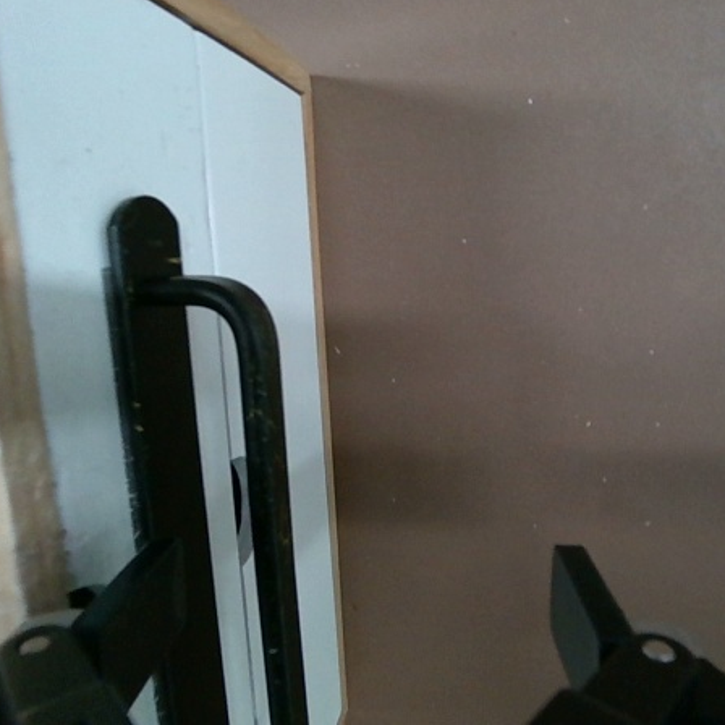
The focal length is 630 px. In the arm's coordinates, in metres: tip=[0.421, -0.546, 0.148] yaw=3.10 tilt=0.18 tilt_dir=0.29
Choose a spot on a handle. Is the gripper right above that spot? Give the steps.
Handle: at (261, 484)
Spot straight below the gripper: (440, 418)
Offset right in the image ≈ -0.026 m
Offset up in the image ≈ 0.027 m, after correcting for the viewing angle (in raw pixels, the point is below the landing spot)
Image right, in the arm's axes = (cos(yaw), sin(yaw)) = (cos(3.10), sin(3.10)) = (-0.999, 0.042)
Image up, in the arm's axes = (-sin(yaw), cos(yaw)) = (-0.042, -0.999)
Move = offset right × image right + offset up × image up = -0.026 × (-0.999, 0.042) + 0.027 × (-0.042, -0.999) = (0.025, -0.028) m
New position = tip + move = (0.421, -0.546) + (0.025, -0.028) = (0.446, -0.574) m
Distance to move = √(0.025² + (-0.028)²) = 0.038 m
Lined up (within 0.02 m)? 0.038 ≥ 0.02, so no
